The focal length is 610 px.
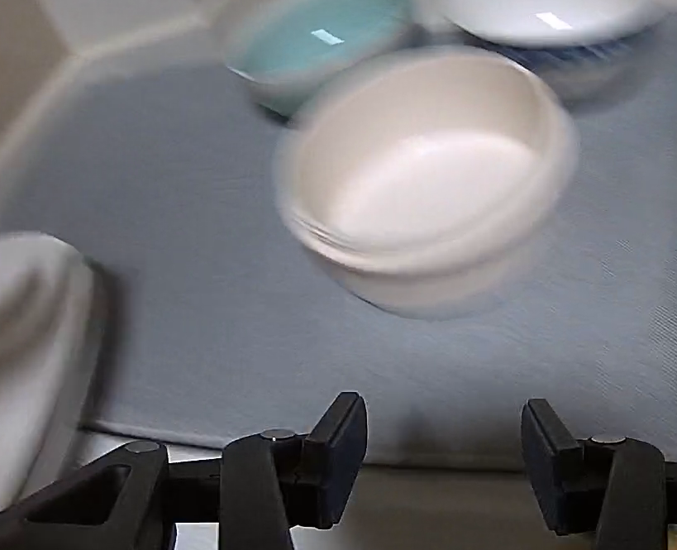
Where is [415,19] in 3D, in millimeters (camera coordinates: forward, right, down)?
(326, 40, -145)

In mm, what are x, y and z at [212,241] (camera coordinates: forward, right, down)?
(338, -70, -18)

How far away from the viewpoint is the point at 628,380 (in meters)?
0.20

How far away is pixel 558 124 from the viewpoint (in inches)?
9.31

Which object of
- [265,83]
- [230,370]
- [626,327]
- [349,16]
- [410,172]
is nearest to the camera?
[626,327]

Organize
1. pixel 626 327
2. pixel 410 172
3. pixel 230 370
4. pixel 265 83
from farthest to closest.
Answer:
pixel 265 83
pixel 410 172
pixel 230 370
pixel 626 327

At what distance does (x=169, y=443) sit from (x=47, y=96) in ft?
1.16

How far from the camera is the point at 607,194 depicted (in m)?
0.26

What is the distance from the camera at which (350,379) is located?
250mm

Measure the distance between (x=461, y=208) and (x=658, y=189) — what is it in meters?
0.09

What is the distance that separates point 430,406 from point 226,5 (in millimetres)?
383

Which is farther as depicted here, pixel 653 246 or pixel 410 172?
pixel 410 172

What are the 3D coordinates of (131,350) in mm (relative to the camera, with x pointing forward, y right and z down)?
(310, -110, 39)

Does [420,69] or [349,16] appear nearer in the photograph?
[420,69]

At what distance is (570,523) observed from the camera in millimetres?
86

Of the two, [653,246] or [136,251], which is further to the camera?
[136,251]

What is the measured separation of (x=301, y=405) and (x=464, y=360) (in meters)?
0.07

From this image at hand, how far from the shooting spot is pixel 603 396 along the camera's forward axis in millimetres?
201

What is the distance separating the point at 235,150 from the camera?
38.6 cm

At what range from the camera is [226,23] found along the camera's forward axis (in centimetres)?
46.8

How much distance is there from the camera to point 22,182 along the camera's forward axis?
1.472ft

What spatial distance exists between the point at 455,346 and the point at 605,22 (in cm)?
21.0

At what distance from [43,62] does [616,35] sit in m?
0.46
